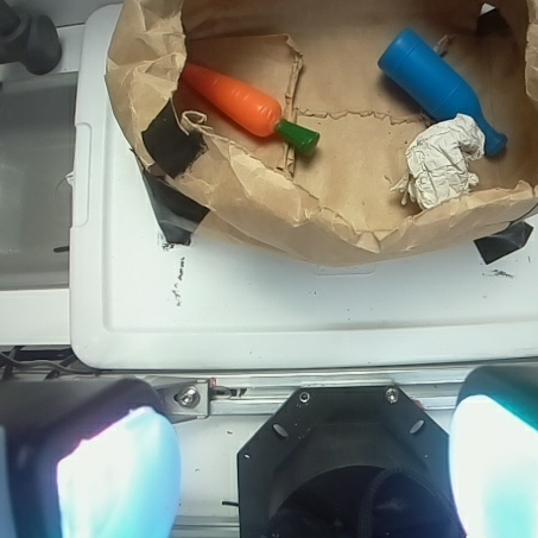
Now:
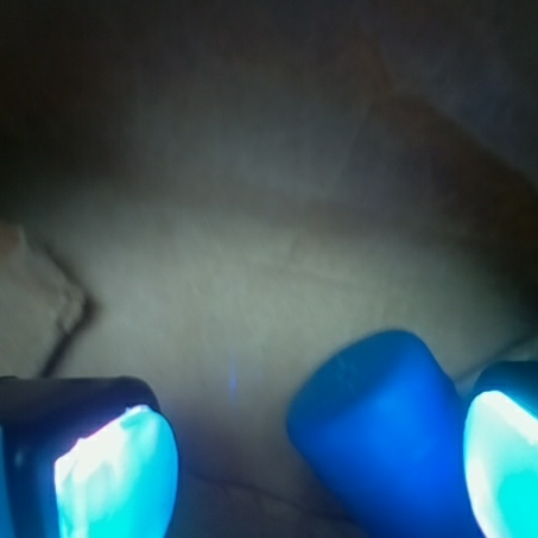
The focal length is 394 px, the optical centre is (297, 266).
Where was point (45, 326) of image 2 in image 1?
[287, 70]
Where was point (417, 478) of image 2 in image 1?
[414, 57]
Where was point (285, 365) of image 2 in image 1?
[369, 68]
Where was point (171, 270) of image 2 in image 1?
[322, 46]
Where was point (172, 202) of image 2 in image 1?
[317, 22]
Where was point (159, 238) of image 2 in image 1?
[315, 36]
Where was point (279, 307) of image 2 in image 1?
[362, 50]
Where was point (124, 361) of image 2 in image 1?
[314, 79]
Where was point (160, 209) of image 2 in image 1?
[313, 26]
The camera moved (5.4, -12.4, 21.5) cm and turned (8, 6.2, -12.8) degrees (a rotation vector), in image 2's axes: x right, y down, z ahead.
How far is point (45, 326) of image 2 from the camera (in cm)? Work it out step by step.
Same point in image 1: (287, 70)
Lens distortion: too large to triangulate
Depth by eye ≈ 9.8 cm
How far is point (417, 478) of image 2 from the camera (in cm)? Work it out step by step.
Same point in image 1: (414, 57)
Lens distortion: too large to triangulate
Depth by eye ≈ 6.9 cm
